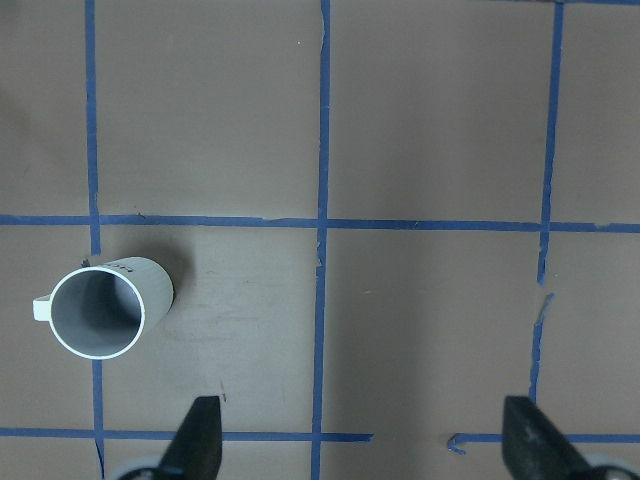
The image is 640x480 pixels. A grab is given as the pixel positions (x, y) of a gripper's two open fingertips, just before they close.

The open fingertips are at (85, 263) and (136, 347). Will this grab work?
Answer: Yes

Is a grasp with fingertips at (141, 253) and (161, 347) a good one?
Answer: No

